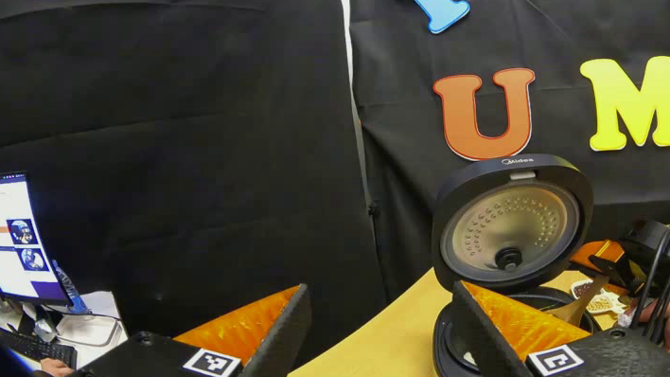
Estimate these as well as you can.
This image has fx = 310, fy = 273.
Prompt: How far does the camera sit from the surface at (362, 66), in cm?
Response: about 102.1 cm

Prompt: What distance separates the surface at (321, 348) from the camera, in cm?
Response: about 99.8 cm

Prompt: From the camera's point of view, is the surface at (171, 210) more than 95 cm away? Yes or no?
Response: no

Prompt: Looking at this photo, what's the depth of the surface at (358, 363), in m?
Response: about 0.458 m

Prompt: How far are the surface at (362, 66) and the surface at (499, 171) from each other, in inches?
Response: about 34.6 in

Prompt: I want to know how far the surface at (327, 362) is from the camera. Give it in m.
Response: about 0.471 m

